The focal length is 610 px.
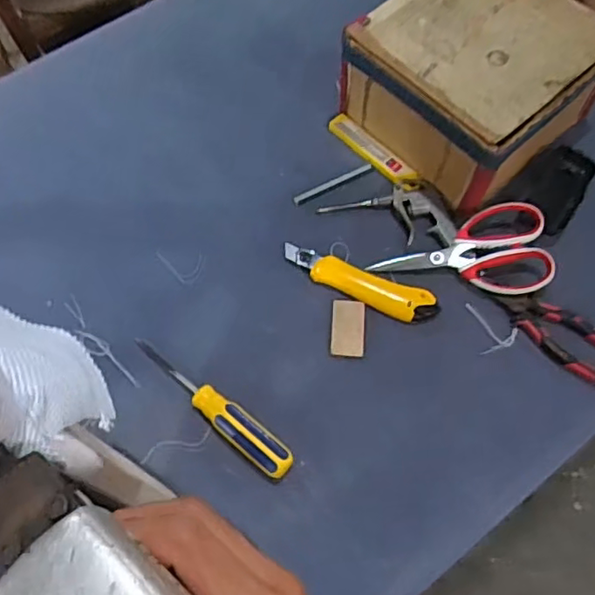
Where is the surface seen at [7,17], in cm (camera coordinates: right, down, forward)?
(-57.8, -55.7, 122.5)

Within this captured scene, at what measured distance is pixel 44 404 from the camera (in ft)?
0.809

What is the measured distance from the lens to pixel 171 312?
65.7 centimetres

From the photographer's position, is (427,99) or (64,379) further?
(427,99)

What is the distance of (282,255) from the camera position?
67.9 cm

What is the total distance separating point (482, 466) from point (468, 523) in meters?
0.061

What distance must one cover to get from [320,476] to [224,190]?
0.341 m

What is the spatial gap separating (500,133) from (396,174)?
0.486ft

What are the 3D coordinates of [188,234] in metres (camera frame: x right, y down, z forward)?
(-0.125, -0.072, 0.699)

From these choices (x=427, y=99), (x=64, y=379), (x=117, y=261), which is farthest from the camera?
(x=117, y=261)

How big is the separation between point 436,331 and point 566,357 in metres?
0.133

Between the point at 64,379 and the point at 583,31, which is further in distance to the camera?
the point at 583,31

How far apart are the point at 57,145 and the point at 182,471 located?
430 mm

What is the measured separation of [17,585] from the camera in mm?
191

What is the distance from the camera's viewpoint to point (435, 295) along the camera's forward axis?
2.170 feet

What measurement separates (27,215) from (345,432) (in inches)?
17.01

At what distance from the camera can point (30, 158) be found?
737mm

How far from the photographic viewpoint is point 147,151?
753 millimetres

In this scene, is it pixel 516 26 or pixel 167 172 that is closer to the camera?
pixel 516 26

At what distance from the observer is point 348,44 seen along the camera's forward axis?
0.654 m

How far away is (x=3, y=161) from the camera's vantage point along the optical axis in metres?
0.729

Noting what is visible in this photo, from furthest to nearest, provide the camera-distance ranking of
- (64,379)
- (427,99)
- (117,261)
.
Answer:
(117,261), (427,99), (64,379)

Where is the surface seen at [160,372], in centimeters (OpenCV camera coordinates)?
(-14.1, 7.8, 63.1)
